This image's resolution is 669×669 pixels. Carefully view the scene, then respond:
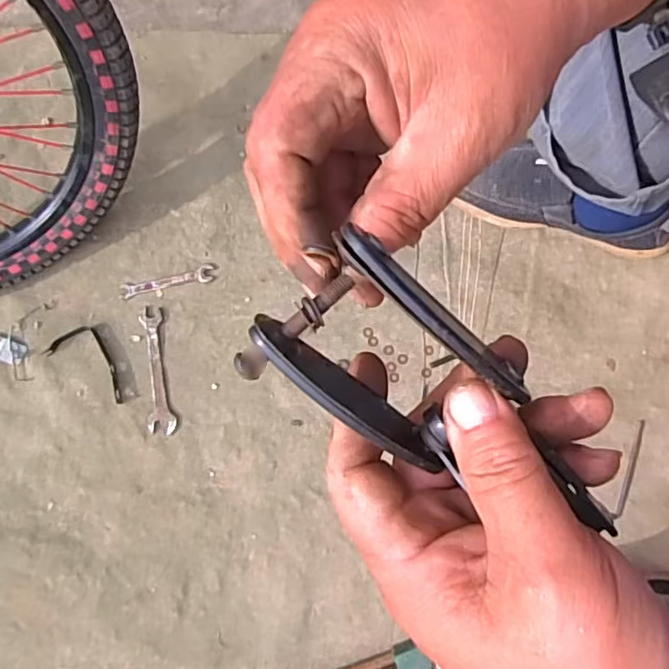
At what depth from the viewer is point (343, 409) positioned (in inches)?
7.07

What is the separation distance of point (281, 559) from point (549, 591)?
52.8 centimetres

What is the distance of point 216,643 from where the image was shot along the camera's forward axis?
62.0cm

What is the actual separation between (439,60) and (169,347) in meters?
0.568

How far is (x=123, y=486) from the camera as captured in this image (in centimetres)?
66.3

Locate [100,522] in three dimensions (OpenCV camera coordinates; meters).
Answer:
(-0.261, 0.209, 0.652)

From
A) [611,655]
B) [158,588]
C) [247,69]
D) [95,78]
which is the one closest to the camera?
[611,655]

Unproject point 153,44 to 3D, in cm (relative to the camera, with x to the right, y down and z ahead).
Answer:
(-23.9, -38.1, 76.9)

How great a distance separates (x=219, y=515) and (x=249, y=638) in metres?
0.131

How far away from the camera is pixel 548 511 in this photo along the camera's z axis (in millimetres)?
164

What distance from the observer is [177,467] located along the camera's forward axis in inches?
26.22

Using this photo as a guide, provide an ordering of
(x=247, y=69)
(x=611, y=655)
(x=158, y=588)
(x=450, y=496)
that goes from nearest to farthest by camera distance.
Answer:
(x=611, y=655) → (x=450, y=496) → (x=158, y=588) → (x=247, y=69)

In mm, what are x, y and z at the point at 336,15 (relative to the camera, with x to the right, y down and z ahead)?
(1, -97, 178)

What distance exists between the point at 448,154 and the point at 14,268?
2.094ft

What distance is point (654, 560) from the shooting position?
2.001ft

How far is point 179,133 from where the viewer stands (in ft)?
2.453

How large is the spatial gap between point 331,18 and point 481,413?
130 millimetres

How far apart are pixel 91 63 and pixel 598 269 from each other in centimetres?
57.7

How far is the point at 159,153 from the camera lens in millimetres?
744

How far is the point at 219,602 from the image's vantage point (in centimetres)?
62.9

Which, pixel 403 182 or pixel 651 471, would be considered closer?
pixel 403 182

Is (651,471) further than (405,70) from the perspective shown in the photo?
Yes

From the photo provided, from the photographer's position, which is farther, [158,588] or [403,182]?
[158,588]
